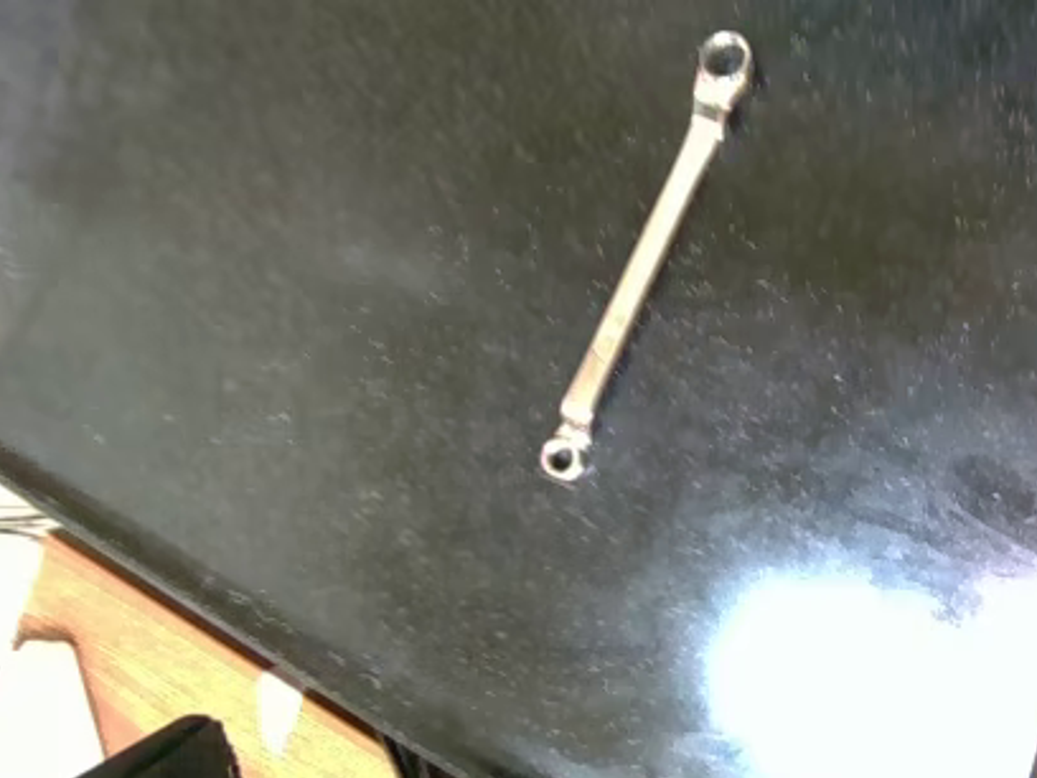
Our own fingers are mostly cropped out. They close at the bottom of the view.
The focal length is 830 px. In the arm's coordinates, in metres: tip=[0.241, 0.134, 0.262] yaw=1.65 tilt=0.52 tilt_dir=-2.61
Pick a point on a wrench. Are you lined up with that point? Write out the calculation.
Wrench: at (641, 255)
Spot straight below the gripper: (804, 548)
Error right in the picture ≈ -0.069 m
Error up in the picture ≈ 0.124 m
Picture right, in the arm's axes = (cos(yaw), sin(yaw)) = (cos(1.65), sin(1.65)) = (-0.079, 0.997)
Picture up, in the arm's axes = (-sin(yaw), cos(yaw)) = (-0.997, -0.079)
Move = error right × picture right + error up × picture up = -0.069 × (-0.079, 0.997) + 0.124 × (-0.997, -0.079) = (-0.118, -0.079) m
New position = tip + move = (0.241, 0.134) + (-0.118, -0.079) = (0.123, 0.055) m
Length of the move = √((-0.118)² + (-0.079)²) = 0.142 m
Lined up (within 0.02 m)? 0.142 ≥ 0.02, so no
